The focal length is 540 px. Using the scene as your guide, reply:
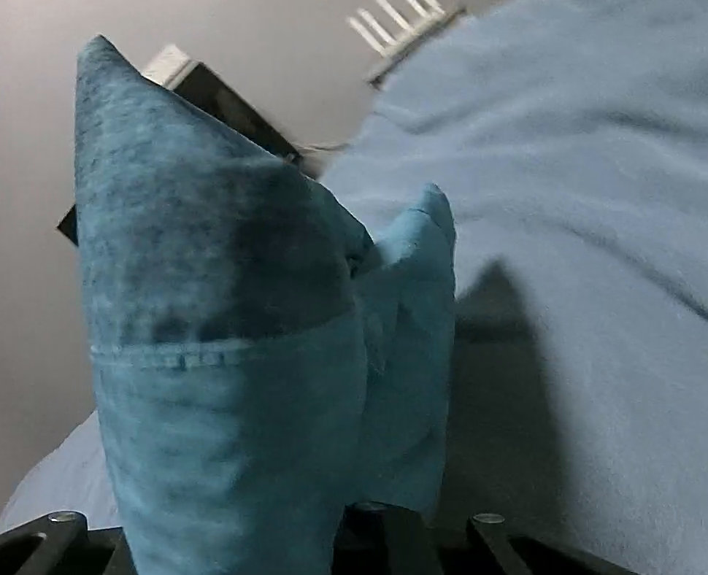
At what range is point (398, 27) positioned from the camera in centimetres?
165.0

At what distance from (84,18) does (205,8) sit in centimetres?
44.1

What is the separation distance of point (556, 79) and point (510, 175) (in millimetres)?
124

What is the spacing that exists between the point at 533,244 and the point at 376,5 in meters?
1.521

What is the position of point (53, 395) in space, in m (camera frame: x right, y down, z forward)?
(-1.304, 0.453, 2.085)

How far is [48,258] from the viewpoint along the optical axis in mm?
1873

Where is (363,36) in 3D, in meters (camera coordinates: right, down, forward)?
(0.054, -0.825, 1.660)

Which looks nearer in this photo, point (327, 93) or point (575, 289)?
point (575, 289)

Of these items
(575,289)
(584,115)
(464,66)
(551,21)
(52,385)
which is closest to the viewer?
(575,289)

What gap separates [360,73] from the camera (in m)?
1.703

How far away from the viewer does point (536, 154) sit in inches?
18.86

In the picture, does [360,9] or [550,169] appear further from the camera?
[360,9]

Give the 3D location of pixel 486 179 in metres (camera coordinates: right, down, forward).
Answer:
(0.134, -0.109, 0.530)

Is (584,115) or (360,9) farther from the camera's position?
(360,9)

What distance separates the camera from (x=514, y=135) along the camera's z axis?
1.758 ft

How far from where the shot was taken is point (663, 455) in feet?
0.671

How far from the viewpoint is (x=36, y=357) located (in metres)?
2.012

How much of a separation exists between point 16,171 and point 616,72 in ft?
6.603

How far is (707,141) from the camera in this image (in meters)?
0.310

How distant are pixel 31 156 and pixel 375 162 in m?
1.544

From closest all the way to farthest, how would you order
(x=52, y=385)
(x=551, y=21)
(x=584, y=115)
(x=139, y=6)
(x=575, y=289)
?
(x=575, y=289), (x=584, y=115), (x=551, y=21), (x=139, y=6), (x=52, y=385)

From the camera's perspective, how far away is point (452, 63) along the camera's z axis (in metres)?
0.757

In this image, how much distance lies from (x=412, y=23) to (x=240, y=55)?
0.572 meters
